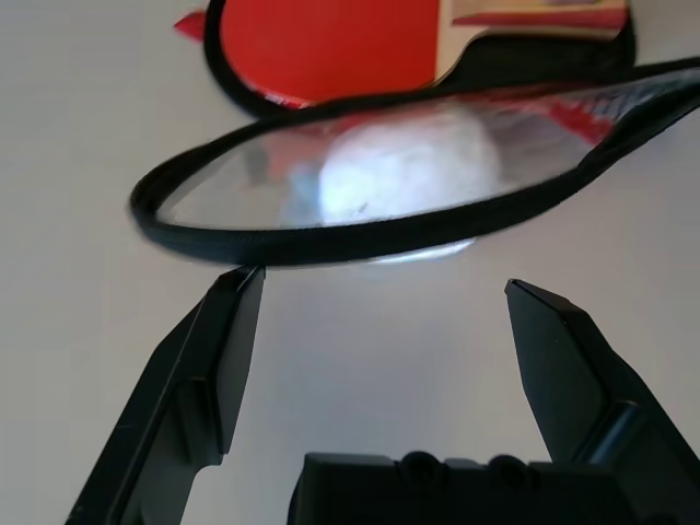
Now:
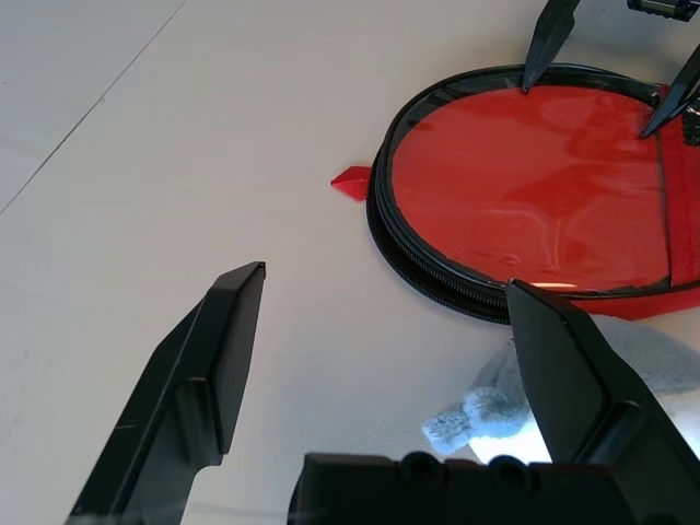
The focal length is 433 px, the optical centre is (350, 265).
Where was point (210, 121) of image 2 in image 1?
out of view
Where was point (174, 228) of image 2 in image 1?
[102, 66]
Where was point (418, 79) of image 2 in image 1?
out of view
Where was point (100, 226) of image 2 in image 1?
[24, 59]
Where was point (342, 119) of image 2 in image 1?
out of view
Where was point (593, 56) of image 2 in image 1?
out of view
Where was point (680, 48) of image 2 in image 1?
out of view
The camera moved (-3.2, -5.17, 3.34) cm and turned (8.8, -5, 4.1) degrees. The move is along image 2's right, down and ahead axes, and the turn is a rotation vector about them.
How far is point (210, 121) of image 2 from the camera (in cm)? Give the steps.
In image 1: out of view, so can't triangulate
Depth ≈ 32.8 cm
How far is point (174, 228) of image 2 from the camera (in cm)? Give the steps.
In image 1: (102, 66)
Lens distortion: small
Without the rotation = (102, 66) rotated by (-8.8, 5, -4.1) degrees = (151, 163)
Disparity in y = 163 − 228 = -65 px
Pixels from centre = 163 − 265 = -102 px
Depth = (focal length × move down − pixels from centre × move ahead) ÷ disparity = (433 × (-5.17) − (-102) × 3.34) ÷ (-65) = (-2238.61 − (-340.68)) ÷ (-65) = -1897.93 ÷ (-65) = 29.2 cm
